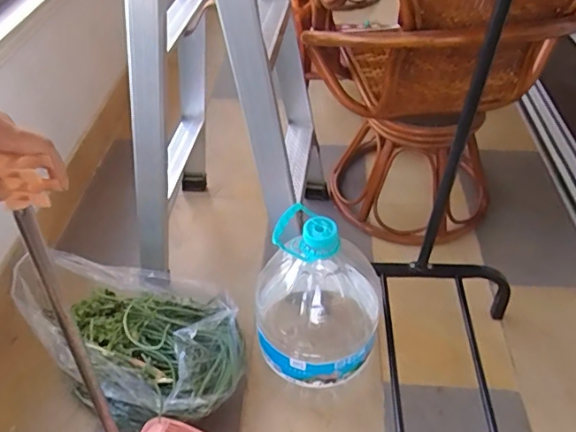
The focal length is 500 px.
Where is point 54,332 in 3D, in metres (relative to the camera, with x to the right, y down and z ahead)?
(-0.462, 0.230, 0.997)

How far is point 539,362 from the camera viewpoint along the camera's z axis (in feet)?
3.81

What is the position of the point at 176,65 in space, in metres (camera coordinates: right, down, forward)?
(-0.287, -0.386, 1.298)

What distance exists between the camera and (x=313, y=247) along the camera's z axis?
2.815 feet

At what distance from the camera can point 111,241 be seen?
5.699 ft

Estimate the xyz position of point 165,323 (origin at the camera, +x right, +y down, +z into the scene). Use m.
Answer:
(-0.267, 0.233, 1.094)

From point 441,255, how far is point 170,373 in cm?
78.8

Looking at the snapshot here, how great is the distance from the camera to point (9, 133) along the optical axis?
40.3 cm

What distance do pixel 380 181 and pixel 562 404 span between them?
26.62 inches

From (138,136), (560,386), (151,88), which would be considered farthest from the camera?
(560,386)

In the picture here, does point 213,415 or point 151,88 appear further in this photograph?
point 213,415

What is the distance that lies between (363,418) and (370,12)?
210.7 cm

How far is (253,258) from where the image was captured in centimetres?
146.2

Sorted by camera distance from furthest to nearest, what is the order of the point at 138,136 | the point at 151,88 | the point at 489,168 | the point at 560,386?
the point at 489,168
the point at 560,386
the point at 138,136
the point at 151,88

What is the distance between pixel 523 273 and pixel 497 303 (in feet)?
0.69

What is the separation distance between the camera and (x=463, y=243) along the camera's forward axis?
1373 mm

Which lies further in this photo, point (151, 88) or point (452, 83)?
point (452, 83)

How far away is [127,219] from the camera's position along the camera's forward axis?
5.777ft

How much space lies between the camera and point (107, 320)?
1.12 meters

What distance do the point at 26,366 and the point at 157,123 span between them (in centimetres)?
69.4

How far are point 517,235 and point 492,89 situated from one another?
46.1cm

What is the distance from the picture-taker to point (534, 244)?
1.39m
